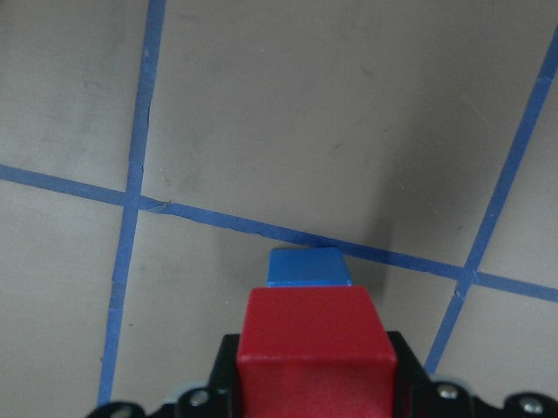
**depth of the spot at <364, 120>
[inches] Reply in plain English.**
The distance from the camera to the spot at <364, 120> is 10.1in.

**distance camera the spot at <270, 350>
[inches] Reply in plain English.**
In this image, the depth of the spot at <270, 350> is roughly 5.0in.

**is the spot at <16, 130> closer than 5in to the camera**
No.

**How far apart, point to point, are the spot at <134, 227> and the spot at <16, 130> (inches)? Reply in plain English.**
A straight line from the spot at <134, 227> to the spot at <16, 130> would be 3.8in long.

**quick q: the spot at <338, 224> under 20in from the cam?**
Yes.

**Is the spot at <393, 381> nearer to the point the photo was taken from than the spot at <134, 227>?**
Yes.

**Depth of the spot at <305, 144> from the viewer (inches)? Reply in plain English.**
Along the camera's viewing axis, the spot at <305, 144> is 10.2in out.

